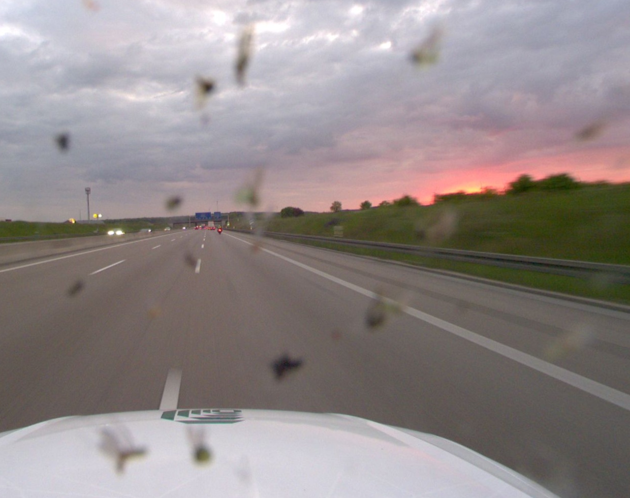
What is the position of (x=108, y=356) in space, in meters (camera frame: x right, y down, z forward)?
(-2.38, 1.24, 5.35)

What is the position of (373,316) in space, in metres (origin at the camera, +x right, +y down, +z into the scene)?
(0.79, 1.04, 8.28)

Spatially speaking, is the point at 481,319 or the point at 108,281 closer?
the point at 481,319

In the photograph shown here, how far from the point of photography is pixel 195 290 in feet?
35.9

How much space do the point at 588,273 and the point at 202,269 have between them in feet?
33.9

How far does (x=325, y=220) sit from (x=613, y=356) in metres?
41.0

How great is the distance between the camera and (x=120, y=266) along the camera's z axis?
17284 millimetres

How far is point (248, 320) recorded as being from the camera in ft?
25.3

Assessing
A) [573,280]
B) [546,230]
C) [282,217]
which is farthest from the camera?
[282,217]

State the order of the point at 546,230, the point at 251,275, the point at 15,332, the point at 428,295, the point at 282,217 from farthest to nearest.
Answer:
the point at 282,217
the point at 546,230
the point at 251,275
the point at 428,295
the point at 15,332

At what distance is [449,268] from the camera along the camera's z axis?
51.3 ft

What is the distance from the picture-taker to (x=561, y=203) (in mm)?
18071

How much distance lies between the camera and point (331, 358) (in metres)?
5.74

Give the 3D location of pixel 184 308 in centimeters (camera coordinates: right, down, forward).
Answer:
(-238, 106, 863)

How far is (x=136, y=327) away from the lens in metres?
6.90

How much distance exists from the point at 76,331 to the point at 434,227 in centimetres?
1969

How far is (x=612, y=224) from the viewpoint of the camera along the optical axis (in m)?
14.9

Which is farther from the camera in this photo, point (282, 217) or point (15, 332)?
point (282, 217)

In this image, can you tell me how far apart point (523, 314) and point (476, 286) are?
3545 millimetres

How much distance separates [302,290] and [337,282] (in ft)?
6.06

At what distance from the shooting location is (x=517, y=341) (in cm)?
687

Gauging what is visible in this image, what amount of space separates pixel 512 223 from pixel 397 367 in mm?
14682

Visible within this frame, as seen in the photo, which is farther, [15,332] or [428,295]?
[428,295]
